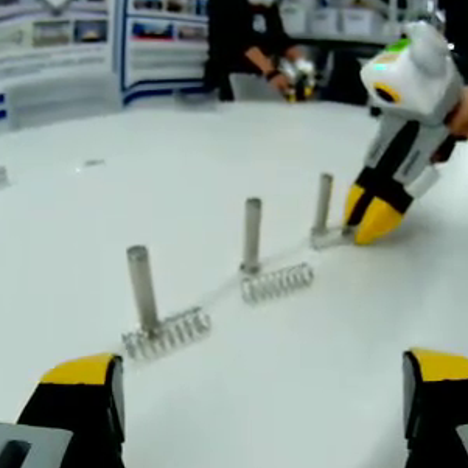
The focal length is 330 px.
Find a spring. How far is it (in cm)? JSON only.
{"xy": [268, 286], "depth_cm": 22.9}
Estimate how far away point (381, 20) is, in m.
2.11
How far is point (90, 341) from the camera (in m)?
0.17
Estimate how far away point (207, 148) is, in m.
0.61
